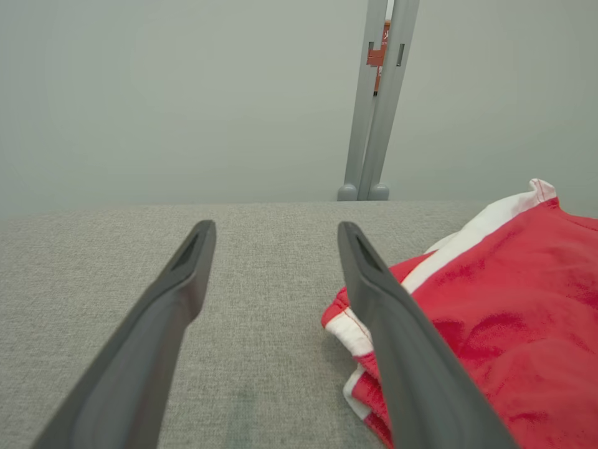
viewer distance to the garment at (541, 312) (centimetres):
15.9
spatial distance the surface at (435, 274) to the garment at (541, 312) (centimetres):
4.9
which farther the surface at (476, 224) or the surface at (197, 358):
surface at (476, 224)
the surface at (277, 424) depth from viewpoint (centimetres):
14.3
